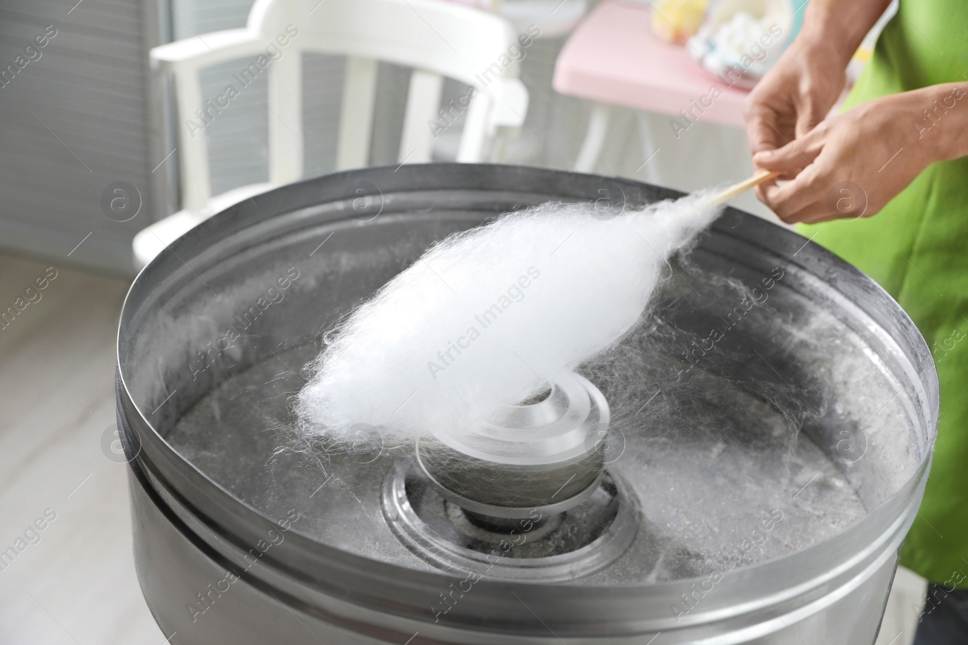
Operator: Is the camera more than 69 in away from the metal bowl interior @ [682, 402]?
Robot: Nope.
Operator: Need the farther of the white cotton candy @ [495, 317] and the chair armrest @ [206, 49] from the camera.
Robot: The chair armrest.
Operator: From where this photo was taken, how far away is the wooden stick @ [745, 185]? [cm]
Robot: ~93.3 cm.
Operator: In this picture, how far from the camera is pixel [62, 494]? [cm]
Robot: ~162.5 cm.
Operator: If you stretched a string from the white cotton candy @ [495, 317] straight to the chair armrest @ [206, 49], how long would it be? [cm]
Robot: ~79.4 cm.
